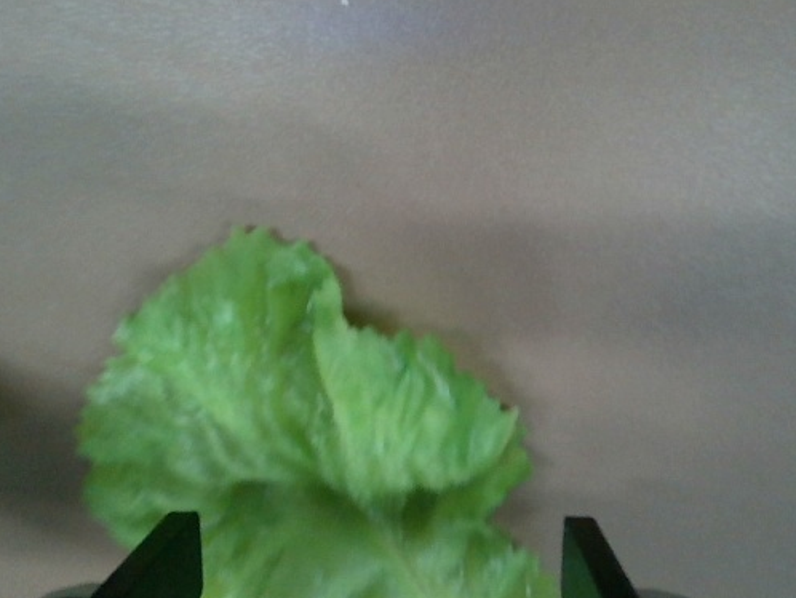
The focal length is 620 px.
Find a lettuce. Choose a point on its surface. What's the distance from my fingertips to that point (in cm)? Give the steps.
Where the fingertips would meet: pixel (386, 529), depth ≈ 16.4 cm
Lettuce: pixel (344, 466), depth ≈ 16.2 cm
Forward = object depth - fingertip depth = 16.2 - 16.4 = -0.2 cm
Right of the fingertips ≈ -1.1 cm
Down from the fingertips ≈ -1.7 cm
Straight-line distance = sqrt(forward^2 + right^2 + down^2) = sqrt((-0.2)^2 + (-1.1)^2 + (-1.7)^2) = 2.0 cm
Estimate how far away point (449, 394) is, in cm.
14.6
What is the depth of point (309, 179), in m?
0.161
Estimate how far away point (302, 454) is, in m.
0.165
